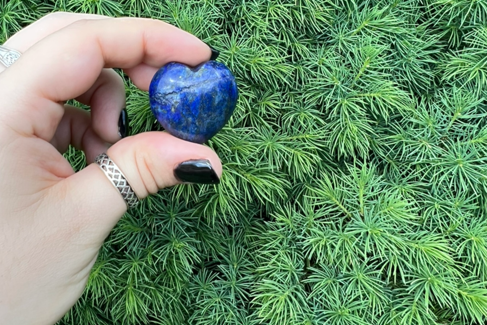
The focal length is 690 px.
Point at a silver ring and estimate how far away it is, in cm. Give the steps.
Pixel: (117, 179)
Edge pixels: (99, 154), (136, 206)
Size in pixels = √((136 − 99)² + (206 − 154)²) = 64 px
True size ≈ 2.1 cm
Depth = focal length × true size / size in pixels = 690 × 2.1 / 64 = 22.6 cm
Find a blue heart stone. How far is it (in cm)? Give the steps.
Pixel: (193, 99)
Edge pixels: (149, 102), (237, 96)
Size in pixels = √((237 − 149)² + (102 − 96)²) = 88 px
True size ≈ 3.1 cm
Depth = focal length × true size / size in pixels = 690 × 3.1 / 88 = 24.3 cm
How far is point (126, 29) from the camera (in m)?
0.24
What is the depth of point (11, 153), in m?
0.22
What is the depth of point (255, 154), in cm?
28.9
